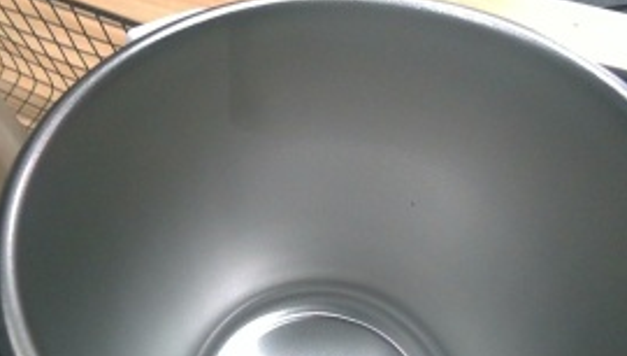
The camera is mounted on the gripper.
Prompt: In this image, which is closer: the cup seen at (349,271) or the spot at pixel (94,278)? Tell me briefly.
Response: The spot at pixel (94,278), by the look of it.

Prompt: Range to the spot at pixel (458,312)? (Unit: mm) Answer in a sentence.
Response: It's about 123 millimetres away.

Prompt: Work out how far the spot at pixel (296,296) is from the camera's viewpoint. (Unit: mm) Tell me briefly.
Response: About 144 millimetres from the camera.

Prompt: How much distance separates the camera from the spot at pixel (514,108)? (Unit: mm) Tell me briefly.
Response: Estimated at 98 millimetres.

